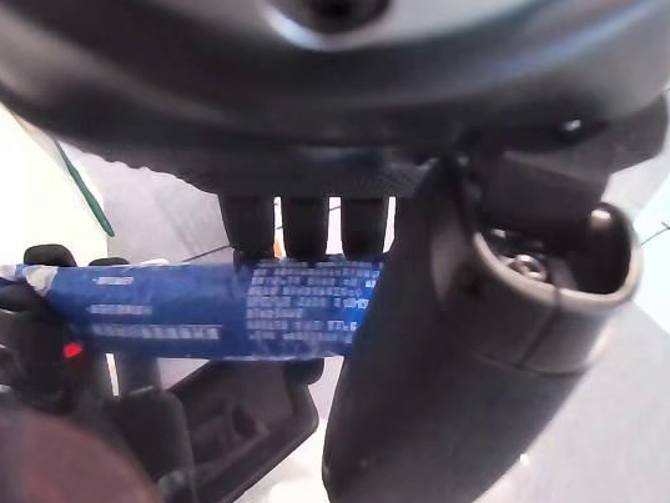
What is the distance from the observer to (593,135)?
5.2 centimetres

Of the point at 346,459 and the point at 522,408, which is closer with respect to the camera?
the point at 522,408

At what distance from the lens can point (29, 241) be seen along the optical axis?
0.355m

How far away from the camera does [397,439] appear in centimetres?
7.0

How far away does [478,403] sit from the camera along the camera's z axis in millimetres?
59

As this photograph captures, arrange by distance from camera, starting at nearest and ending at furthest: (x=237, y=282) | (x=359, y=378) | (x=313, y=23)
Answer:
(x=313, y=23) < (x=359, y=378) < (x=237, y=282)

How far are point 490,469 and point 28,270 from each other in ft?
0.523

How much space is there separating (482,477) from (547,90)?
0.067 meters

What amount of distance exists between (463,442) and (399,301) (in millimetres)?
28

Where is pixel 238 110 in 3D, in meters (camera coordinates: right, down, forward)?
(-0.013, -0.019, 0.054)

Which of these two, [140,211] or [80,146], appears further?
[140,211]

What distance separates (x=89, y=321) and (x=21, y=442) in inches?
1.89

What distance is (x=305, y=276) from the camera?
12.1 cm

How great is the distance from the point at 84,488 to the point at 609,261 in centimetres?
12.0

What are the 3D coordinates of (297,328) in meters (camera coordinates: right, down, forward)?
(-0.011, 0.024, 0.116)

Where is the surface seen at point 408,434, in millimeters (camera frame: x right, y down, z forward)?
(14, 34, 68)

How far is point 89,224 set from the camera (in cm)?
51.4

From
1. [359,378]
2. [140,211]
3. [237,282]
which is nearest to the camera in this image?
[359,378]

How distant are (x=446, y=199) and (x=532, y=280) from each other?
0.054 ft

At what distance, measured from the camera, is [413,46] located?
0.153ft

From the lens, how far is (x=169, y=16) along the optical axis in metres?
0.048

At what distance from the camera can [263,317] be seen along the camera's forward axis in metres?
0.118

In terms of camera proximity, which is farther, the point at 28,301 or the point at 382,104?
the point at 28,301
